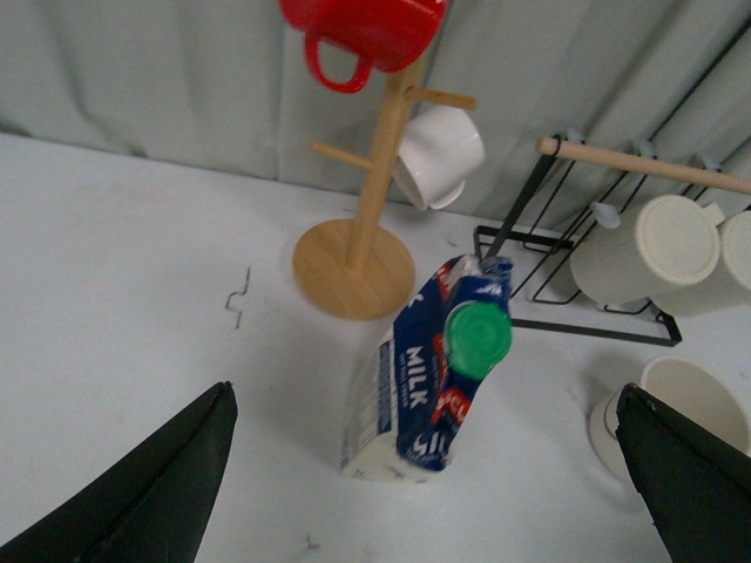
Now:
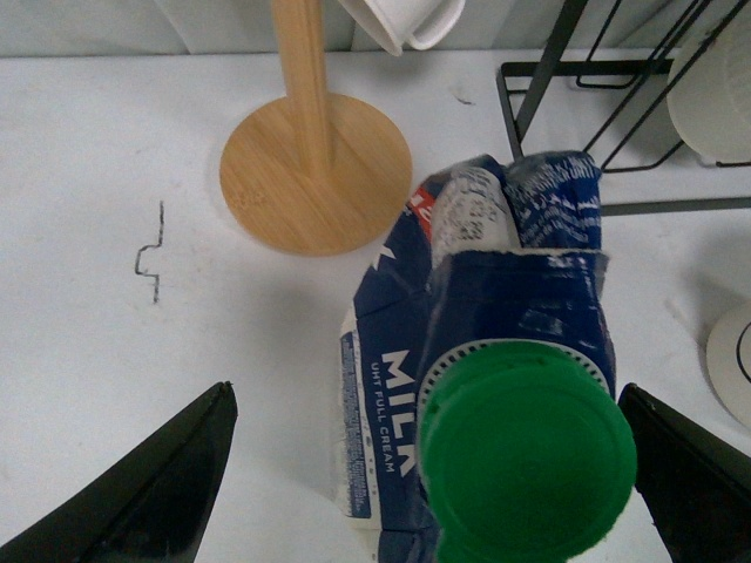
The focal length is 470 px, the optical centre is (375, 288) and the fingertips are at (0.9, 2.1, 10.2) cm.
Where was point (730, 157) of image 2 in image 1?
[609, 304]
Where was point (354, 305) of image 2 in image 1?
[394, 326]
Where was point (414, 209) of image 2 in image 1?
[438, 276]
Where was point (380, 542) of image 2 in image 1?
[397, 439]
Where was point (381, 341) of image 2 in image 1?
[407, 343]
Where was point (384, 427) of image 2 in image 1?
[404, 384]
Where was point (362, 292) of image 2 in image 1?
[399, 319]
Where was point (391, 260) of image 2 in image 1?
[420, 301]
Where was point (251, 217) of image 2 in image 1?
[309, 287]
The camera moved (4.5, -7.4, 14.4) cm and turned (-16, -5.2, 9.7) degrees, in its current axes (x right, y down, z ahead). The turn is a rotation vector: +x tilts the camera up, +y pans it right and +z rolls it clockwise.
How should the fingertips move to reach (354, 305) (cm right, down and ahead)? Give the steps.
Match in image 1: (394, 326)
Lens distortion: small
Corrected for the turn = (394, 326) rotated by (16, 5.2, -9.7) degrees = (433, 186)
Shift in y = 186 - 305 = -119 px
Pixels from centre = 186 - 288 = -102 px
Depth = (focal length * move down - pixels from centre * move ahead) / shift = (470 * (-7.4) - (-102) * 14.4) / (-119) = (-3478 - (-1468.8)) / (-119) = -2009.2 / (-119) = 16.9 cm
Right of the camera = (x - centre x) * depth / focal length = (354 - 375) * 16.9 / 470 = -0.8 cm
Down from the camera = (y - centre y) * depth / focal length = (305 - 288) * 16.9 / 470 = 0.6 cm
Offset = (right, down, depth) - fingertips = (-0.8, 0.6, 16.9) - (0.9, 2.1, 10.2) = (-1.7, -1.5, 6.7) cm
If I closed now, would that point be between the fingertips? no
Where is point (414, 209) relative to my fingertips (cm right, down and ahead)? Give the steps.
Match in image 1: (438, 276)
Lens distortion: small
Corrected for the turn = (438, 276) rotated by (16, 5.2, -9.7) degrees = (472, 124)
Shift in y = 124 - 209 = -85 px
Pixels from centre = 124 - 288 = -164 px
Depth = (focal length * move down - pixels from centre * move ahead) / shift = (470 * (-7.4) - (-164) * 14.4) / (-85) = (-3478 - (-2361.6)) / (-85) = -1116.4 / (-85) = 13.1 cm
Right of the camera = (x - centre x) * depth / focal length = (414 - 375) * 13.1 / 470 = 1.1 cm
Down from the camera = (y - centre y) * depth / focal length = (209 - 288) * 13.1 / 470 = -2.2 cm
Offset = (right, down, depth) - fingertips = (1.1, -2.2, 13.1) - (0.9, 2.1, 10.2) = (0.2, -4.3, 2.9) cm
If I closed now, would that point be between the fingertips? no
